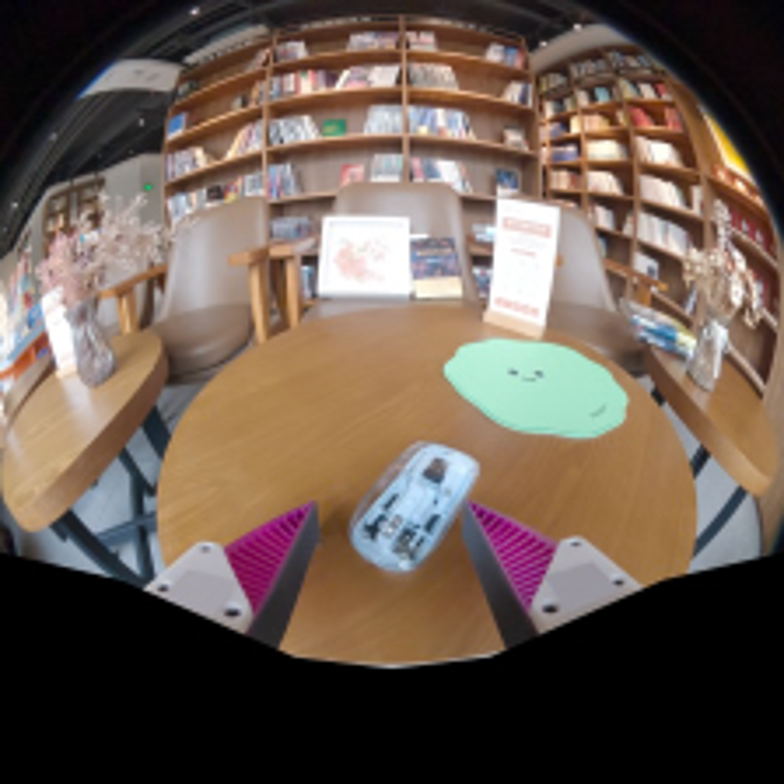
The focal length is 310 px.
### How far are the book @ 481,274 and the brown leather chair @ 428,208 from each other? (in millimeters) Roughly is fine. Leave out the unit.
1079

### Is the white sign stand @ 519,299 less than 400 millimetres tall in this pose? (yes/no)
yes

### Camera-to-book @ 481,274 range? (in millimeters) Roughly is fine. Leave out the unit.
1910

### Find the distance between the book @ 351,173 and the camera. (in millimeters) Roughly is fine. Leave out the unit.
1676

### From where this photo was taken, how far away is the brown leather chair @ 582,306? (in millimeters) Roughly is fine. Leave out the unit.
997

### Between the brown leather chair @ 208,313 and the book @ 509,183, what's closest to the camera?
brown leather chair

